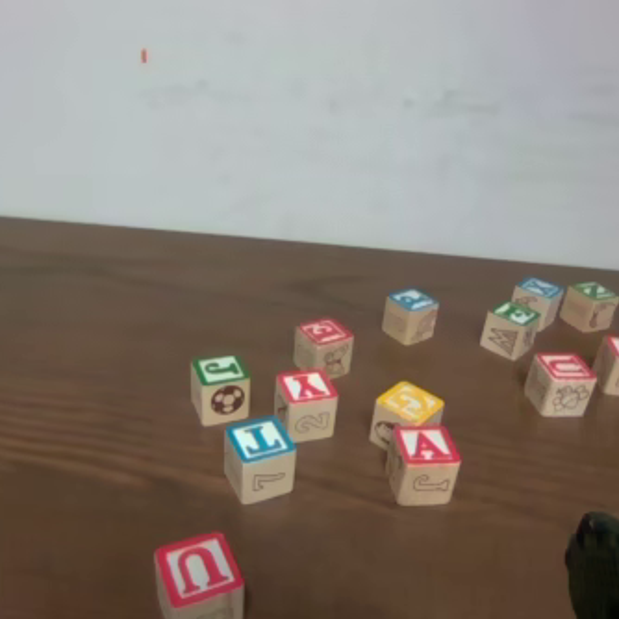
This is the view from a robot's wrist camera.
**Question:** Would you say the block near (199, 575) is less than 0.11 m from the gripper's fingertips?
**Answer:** no

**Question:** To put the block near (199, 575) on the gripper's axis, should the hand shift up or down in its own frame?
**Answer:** down

